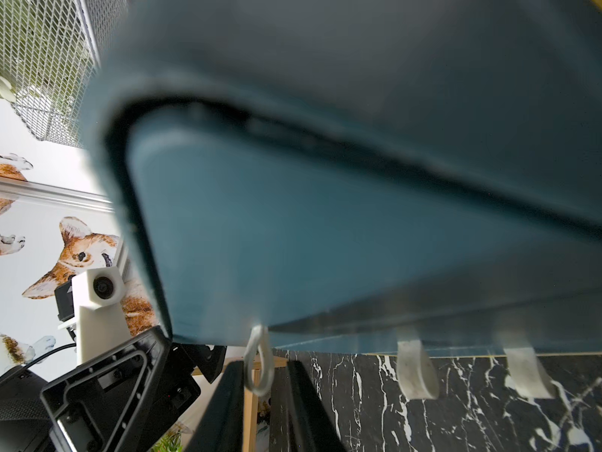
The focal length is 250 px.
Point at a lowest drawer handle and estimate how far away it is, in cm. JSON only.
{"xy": [265, 390], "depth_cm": 7.6}
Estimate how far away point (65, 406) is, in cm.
16.1
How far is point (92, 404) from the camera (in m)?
0.17
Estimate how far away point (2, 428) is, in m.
0.21
